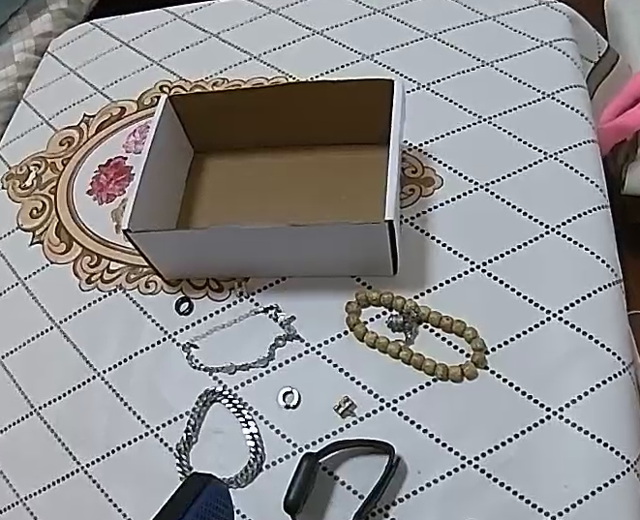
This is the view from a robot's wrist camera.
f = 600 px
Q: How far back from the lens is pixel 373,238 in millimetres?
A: From the viewpoint of this photo, pixel 373,238 is 368 mm away.
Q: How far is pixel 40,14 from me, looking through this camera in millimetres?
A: The distance between the camera and pixel 40,14 comes out to 656 mm.
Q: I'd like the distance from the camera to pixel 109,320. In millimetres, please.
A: Pixel 109,320 is at a depth of 435 mm.
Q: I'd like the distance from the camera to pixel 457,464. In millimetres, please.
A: The camera sees pixel 457,464 at a depth of 344 mm.
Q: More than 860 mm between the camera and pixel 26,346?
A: No
